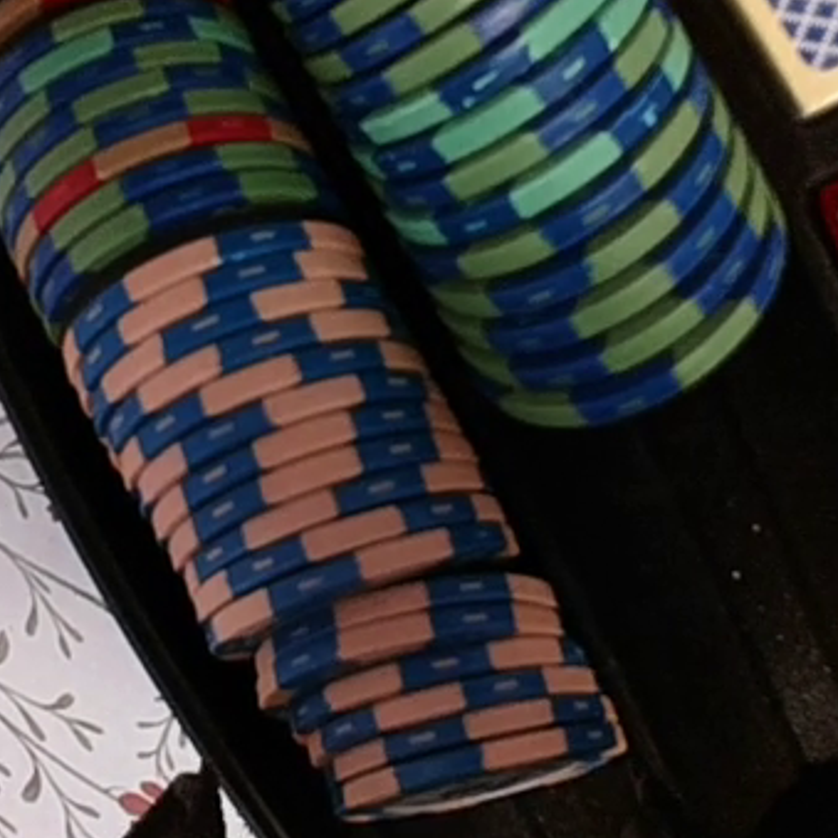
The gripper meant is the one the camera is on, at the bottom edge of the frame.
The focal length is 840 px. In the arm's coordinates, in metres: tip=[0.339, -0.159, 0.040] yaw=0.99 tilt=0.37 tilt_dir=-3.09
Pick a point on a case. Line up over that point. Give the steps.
Case: at (829, 804)
Spot straight below the gripper: (415, 812)
Gap right in the picture ≈ 0.059 m
Gap up in the picture ≈ -0.014 m
Picture right, in the arm's axes = (cos(yaw), sin(yaw)) = (cos(0.99), sin(0.99)) = (0.549, 0.836)
Picture up, in the arm's axes = (-sin(yaw), cos(yaw)) = (-0.836, 0.549)
Move = gap right × picture right + gap up × picture up = 0.059 × (0.549, 0.836) + (-0.014) × (-0.836, 0.549) = (0.044, 0.042) m
Target = tip + move = (0.339, -0.159) + (0.044, 0.042) = (0.383, -0.117) m
Length of the move = √(0.044² + 0.042²) = 0.061 m
Lined up before moving (within 0.02 m)? 0.061 ≥ 0.02, so no
